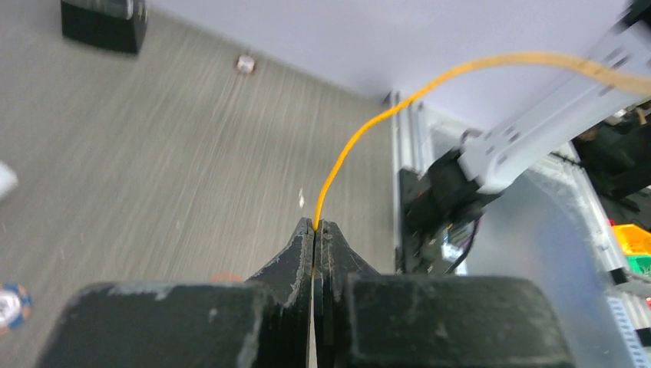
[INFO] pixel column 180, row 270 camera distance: 358 mm
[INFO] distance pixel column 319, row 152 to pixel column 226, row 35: 282 mm
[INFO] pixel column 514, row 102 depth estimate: 707 mm
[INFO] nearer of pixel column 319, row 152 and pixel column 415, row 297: pixel column 415, row 297
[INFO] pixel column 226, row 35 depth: 594 mm
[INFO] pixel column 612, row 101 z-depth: 301 mm
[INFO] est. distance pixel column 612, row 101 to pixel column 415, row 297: 380 mm
